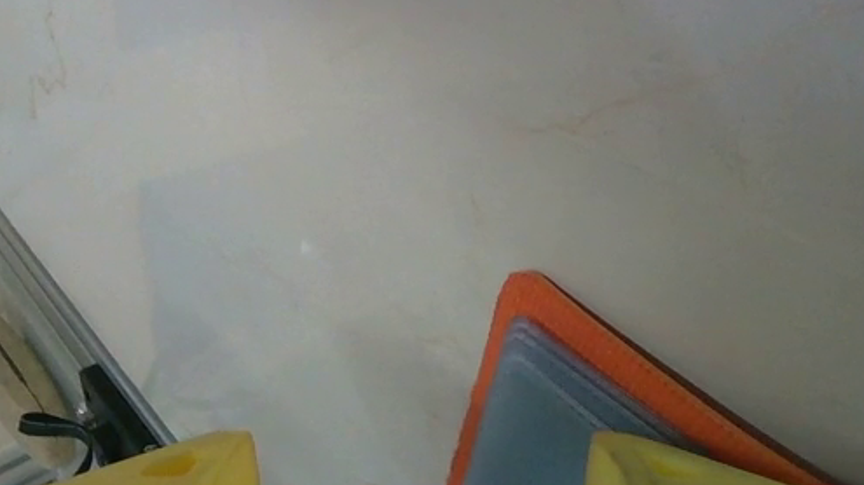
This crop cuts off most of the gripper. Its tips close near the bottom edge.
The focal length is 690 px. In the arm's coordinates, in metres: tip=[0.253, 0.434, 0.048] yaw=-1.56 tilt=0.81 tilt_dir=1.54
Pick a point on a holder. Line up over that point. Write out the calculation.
Holder: at (555, 445)
Where the gripper would land: (547, 374)
Offset right in the picture ≈ 0.004 m
Offset up in the picture ≈ -0.012 m
Picture right, in the arm's axes = (cos(yaw), sin(yaw)) = (cos(-1.56), sin(-1.56)) = (0.011, -1.000)
Picture up, in the arm's axes = (-sin(yaw), cos(yaw)) = (1.000, 0.011)
Move = offset right · picture right + offset up · picture up = 0.004 · (0.011, -1.000) + (-0.012) · (1.000, 0.011) = (-0.012, -0.004) m
Target = tip + move = (0.253, 0.434) + (-0.012, -0.004) = (0.241, 0.430) m
Length of the move = √((-0.012)² + (-0.004)²) = 0.013 m
Lined up before the move (within 0.02 m)? 0.013 < 0.02, so yes
